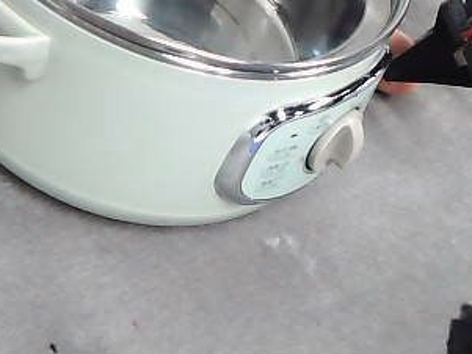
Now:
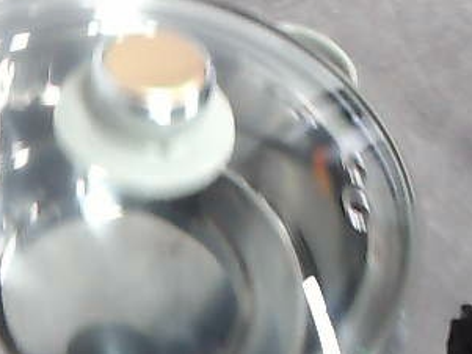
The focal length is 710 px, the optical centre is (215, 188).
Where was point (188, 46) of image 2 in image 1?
out of view
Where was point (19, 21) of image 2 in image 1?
out of view
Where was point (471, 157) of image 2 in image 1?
hidden
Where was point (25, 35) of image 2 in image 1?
out of view
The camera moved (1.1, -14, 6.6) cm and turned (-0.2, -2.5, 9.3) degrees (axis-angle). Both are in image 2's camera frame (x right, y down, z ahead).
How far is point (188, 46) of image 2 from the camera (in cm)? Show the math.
Match in image 1: out of view, so can't triangulate
Depth by eye ≈ 27.3 cm
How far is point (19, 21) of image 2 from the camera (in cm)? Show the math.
Match in image 1: out of view, so can't triangulate
Depth by eye ≈ 34.5 cm
